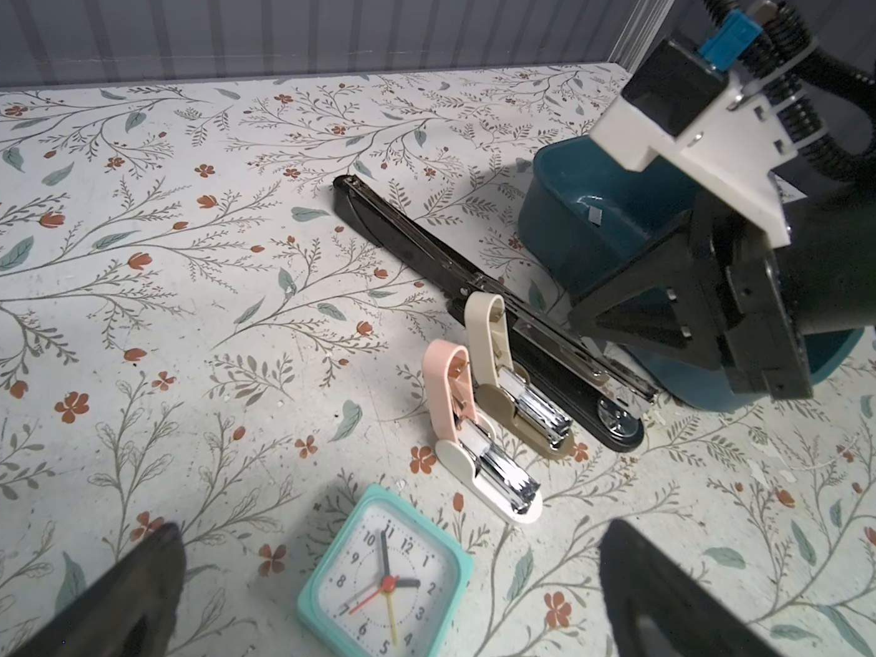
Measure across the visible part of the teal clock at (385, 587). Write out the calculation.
Physical span: about 5.9 cm
Opposite edges: (327, 550), (448, 628)
Span in pixels = sqrt((448 - 327)^2 + (628 - 550)^2) = 144 px
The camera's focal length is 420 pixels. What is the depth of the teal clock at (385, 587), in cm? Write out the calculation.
Distance from the camera = focal length * physical span / span in pixels = 420 * 5.9 / 144 = 17.2 cm
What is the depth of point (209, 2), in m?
0.450
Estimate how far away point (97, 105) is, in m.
0.395
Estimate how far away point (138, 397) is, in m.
0.242
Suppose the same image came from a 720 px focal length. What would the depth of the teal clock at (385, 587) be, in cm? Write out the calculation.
Distance from the camera = focal length * physical span / span in pixels = 720 * 5.9 / 144 = 29.5 cm
